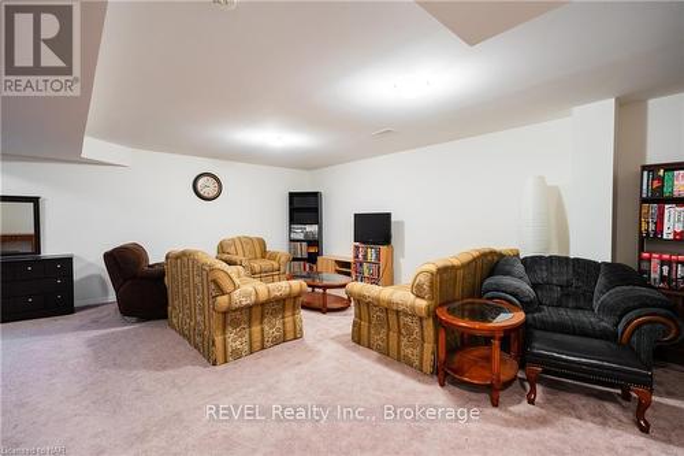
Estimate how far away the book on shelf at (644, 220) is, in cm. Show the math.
Edges: (645, 203), (644, 236)
Actual size ≈ 31.1 cm
Apparent size = √((645 − 644)² + (236 − 203)²) = 33 px
Focal length ≈ 300 px
Distance = focal length × actual size / apparent size = 300 × 31.1 / 33 = 282.7 cm
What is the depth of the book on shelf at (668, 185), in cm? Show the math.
Edges: (668, 170), (667, 197)
Actual size ≈ 24.3 cm
Apparent size = √((668 − 667)² + (197 − 170)²) = 27 px
Distance = focal length × actual size / apparent size = 300 × 24.3 / 27 = 270.0 cm
